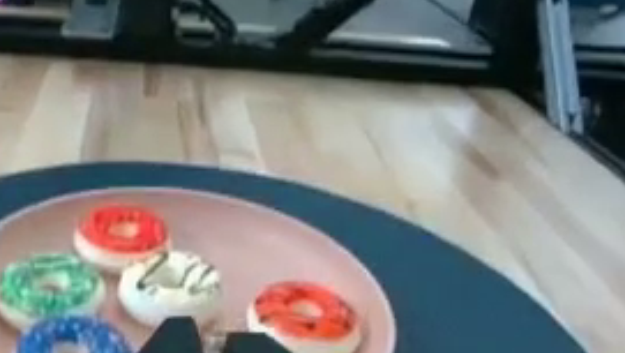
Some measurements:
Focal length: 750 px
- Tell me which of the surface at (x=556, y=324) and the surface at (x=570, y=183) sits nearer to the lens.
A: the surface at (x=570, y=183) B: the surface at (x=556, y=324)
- B: the surface at (x=556, y=324)
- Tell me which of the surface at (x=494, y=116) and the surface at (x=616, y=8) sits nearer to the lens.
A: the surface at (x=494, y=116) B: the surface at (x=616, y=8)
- A: the surface at (x=494, y=116)
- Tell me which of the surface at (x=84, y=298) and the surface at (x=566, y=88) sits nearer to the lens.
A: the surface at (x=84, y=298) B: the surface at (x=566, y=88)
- A: the surface at (x=84, y=298)
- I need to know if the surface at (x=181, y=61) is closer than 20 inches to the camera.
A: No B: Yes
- A: No
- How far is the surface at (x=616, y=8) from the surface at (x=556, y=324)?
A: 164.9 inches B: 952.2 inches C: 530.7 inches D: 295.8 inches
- A: 164.9 inches
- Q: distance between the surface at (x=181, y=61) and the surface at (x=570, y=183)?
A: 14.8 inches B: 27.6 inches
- A: 14.8 inches
